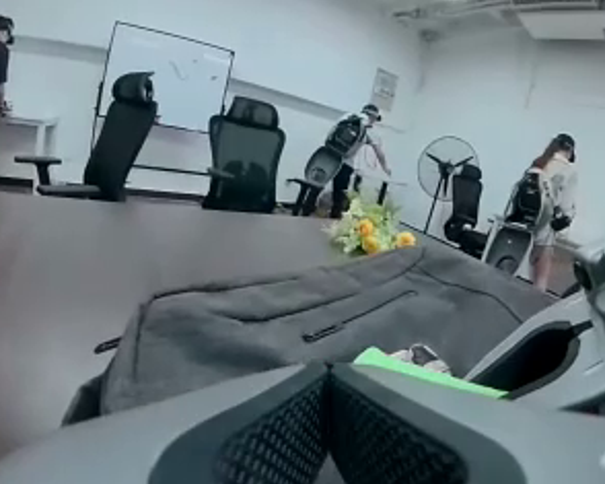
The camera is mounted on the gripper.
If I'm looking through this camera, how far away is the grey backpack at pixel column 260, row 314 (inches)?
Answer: The grey backpack at pixel column 260, row 314 sits about 10.8 inches away.
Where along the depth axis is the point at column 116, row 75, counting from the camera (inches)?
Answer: 95.0 inches.
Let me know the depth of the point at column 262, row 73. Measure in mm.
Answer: About 3161 millimetres.
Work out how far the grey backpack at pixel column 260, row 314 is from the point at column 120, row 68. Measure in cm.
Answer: Looks like 315.5 centimetres.
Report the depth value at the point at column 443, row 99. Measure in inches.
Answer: It's roughly 154.8 inches from the lens.
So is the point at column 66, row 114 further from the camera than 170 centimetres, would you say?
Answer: yes
